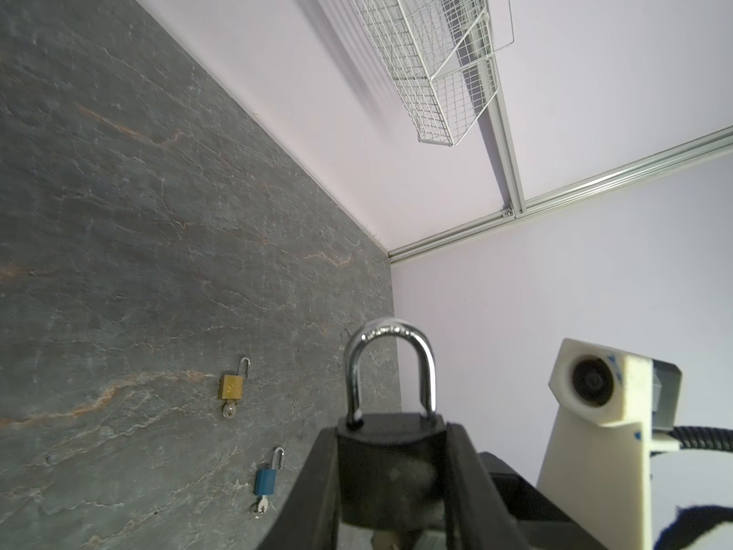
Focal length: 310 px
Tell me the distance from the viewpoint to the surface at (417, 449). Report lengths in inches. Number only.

3.2

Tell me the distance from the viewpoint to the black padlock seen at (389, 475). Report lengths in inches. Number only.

3.2

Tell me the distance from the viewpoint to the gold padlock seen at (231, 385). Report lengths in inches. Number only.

14.5

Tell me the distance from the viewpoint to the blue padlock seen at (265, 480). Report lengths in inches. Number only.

14.8

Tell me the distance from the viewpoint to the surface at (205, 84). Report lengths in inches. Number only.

18.6

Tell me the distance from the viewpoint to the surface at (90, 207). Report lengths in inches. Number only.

12.0

